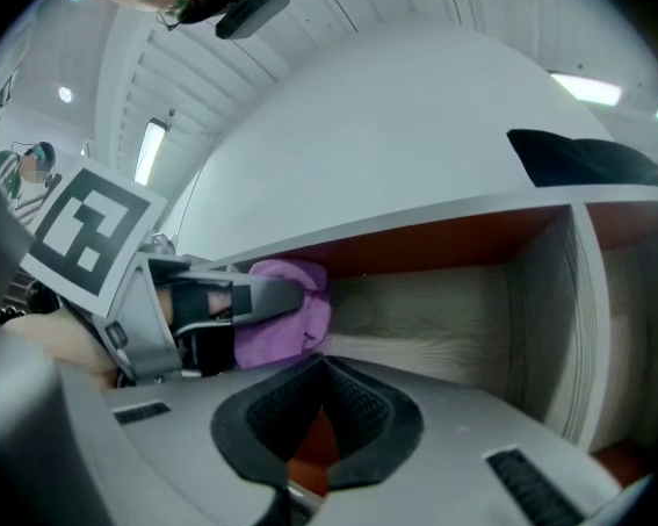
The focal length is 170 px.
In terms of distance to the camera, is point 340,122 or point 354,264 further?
point 340,122

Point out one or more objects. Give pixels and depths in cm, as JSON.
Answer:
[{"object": "cloth", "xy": [289, 318], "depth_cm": 14.3}]

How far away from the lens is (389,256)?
0.156 m

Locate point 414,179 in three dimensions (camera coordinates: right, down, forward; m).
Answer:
(0.133, -0.129, 0.241)

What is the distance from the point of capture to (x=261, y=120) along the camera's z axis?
2.280 ft

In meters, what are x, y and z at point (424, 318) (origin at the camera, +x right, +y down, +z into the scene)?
(0.116, 0.067, 0.192)

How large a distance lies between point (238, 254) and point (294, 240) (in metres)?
0.090

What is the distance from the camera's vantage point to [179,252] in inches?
35.34

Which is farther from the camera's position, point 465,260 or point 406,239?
point 465,260

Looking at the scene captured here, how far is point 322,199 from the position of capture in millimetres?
331

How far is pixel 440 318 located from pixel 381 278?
0.300 feet

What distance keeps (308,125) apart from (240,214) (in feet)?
1.113

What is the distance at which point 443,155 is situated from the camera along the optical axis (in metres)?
0.223

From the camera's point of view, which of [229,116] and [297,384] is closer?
[297,384]

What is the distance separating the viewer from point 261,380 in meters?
0.067

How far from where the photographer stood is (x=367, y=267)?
0.201 meters

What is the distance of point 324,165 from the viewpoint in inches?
13.93

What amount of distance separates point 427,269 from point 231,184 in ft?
2.495
